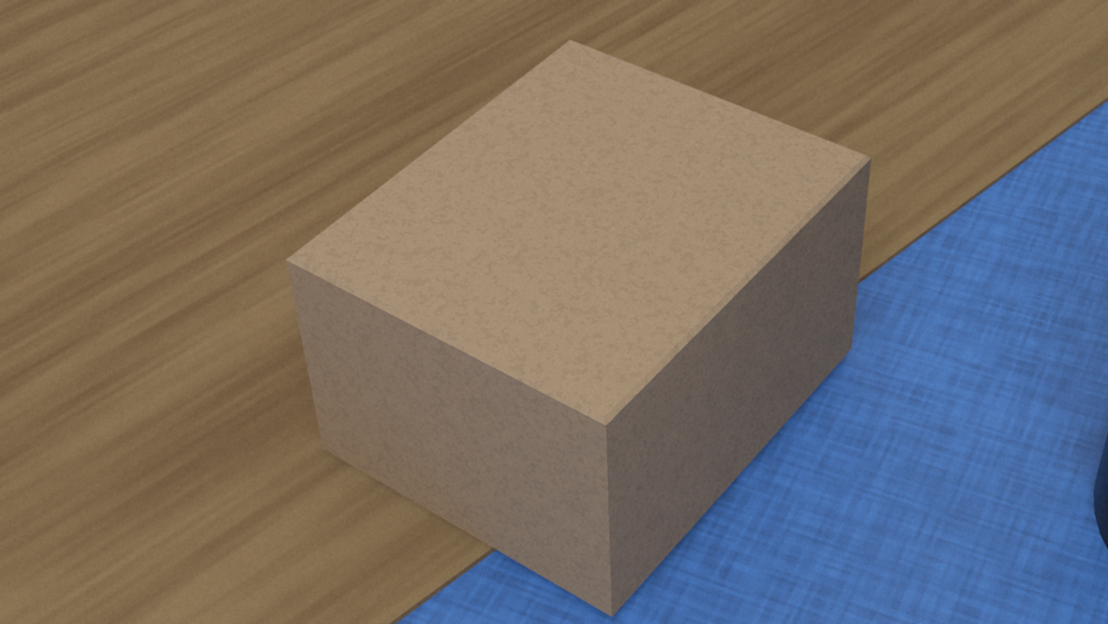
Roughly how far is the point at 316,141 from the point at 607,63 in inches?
3.67

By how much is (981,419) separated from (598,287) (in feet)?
0.288

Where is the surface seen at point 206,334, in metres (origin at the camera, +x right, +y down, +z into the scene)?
(-0.070, 0.005, 0.344)

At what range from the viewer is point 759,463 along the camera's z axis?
313mm

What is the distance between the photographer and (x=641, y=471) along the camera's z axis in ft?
0.893

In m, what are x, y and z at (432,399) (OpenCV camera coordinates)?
(-0.020, 0.015, 0.282)

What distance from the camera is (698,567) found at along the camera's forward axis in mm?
296

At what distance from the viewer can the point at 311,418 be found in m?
0.325

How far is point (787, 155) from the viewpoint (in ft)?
0.984

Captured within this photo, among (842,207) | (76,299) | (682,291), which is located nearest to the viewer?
(682,291)

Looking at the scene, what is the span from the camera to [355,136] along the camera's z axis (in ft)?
1.282

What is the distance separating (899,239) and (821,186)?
0.068 meters

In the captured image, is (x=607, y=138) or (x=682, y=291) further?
(x=607, y=138)

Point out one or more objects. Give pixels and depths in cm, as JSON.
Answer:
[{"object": "box", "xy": [583, 313], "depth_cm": 27.2}]

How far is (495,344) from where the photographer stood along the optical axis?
268mm

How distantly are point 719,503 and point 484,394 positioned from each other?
0.190 ft

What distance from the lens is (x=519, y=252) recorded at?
0.931 feet

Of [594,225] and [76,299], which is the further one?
[76,299]
